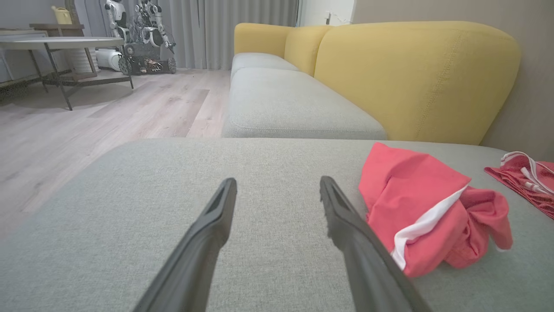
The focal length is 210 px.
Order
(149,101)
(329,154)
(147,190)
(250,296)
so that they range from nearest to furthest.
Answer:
(250,296)
(147,190)
(329,154)
(149,101)

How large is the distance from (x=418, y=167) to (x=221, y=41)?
147.92 inches

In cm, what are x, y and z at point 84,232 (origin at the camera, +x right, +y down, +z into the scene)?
(-22.6, 7.8, 23.8)

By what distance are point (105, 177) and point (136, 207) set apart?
11.4 cm

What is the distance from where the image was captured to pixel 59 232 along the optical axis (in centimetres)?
23.8

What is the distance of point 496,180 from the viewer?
1.285 ft

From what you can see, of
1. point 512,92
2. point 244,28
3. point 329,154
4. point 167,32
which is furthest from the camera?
point 167,32

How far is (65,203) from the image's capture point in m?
0.28

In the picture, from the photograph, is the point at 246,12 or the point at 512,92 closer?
the point at 512,92

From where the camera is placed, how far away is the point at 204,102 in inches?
75.39

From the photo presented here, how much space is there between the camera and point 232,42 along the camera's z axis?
3327 millimetres

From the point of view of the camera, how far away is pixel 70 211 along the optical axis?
267 millimetres

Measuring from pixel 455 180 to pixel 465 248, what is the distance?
0.07m

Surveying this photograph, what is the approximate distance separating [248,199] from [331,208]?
0.22 metres

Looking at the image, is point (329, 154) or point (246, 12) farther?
point (246, 12)

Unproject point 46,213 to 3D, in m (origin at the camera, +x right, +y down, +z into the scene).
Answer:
(-0.306, 0.065, 0.264)

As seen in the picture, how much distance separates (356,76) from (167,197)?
997 mm

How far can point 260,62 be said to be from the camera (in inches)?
72.89

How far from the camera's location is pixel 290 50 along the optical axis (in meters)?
2.31

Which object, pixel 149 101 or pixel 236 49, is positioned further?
pixel 236 49

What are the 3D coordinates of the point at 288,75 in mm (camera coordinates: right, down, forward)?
(67, -558, 1302)

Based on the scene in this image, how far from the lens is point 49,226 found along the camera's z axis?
24.5 cm

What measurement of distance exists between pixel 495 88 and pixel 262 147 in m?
0.74
